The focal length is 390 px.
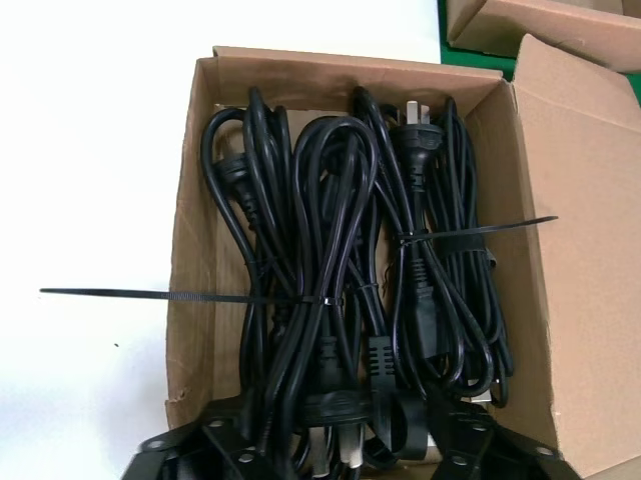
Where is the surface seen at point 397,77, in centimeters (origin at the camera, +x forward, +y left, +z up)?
(23.9, -4.6, 10.1)

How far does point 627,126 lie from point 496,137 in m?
0.136

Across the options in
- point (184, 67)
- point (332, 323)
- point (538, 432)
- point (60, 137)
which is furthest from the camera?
point (184, 67)

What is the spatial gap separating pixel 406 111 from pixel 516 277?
124 millimetres

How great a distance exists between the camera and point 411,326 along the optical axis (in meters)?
0.231

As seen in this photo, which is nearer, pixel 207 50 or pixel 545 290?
pixel 545 290

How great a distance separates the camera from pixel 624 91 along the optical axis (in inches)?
12.32

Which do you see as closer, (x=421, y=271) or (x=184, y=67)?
(x=421, y=271)

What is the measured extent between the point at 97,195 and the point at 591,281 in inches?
12.25

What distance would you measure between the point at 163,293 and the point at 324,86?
0.159 metres

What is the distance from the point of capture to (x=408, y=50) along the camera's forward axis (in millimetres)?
296

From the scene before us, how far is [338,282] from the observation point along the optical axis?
0.660 ft

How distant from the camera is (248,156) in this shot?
0.718ft

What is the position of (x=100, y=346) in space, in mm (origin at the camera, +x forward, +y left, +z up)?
(227, 130, -61)

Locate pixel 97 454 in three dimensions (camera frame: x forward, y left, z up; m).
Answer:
(0.218, 0.126, -0.119)

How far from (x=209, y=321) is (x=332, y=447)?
98 mm

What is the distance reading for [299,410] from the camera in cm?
17.6

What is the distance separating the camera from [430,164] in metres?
0.249

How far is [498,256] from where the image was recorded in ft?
0.818

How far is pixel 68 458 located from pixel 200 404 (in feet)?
0.273

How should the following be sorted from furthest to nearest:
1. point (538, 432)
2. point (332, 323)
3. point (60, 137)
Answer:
point (60, 137), point (538, 432), point (332, 323)

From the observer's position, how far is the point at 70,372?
22.3cm
